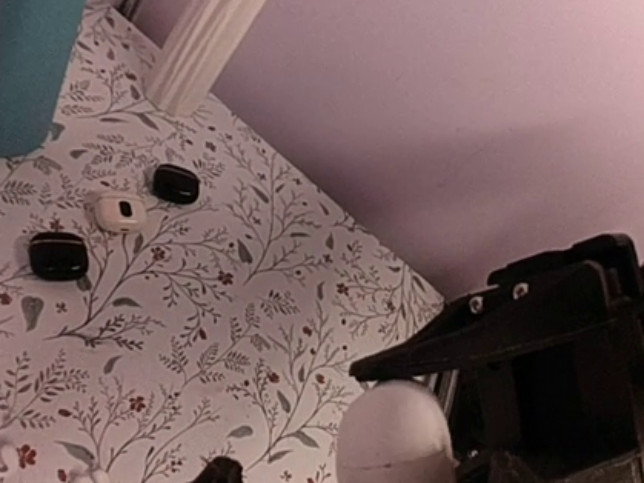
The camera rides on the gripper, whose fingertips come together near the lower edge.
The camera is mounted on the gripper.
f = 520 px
Say whether the arm needs to shift left or right to align with the teal vase seen at (25, 39).

left

What's the distance from the claw tips to the case seen at (397, 471)? Give it in centimeters. Leave out the unit.

0.8

how much up/down does the arm need to go, in the gripper frame, to face the teal vase seen at (25, 39) straight on
Give it in centimeters.

up 6.7

How far does the arm still need to advance before the fingertips are even with the teal vase seen at (25, 39)? Give it in centimeters. Leave out the unit.

31.5

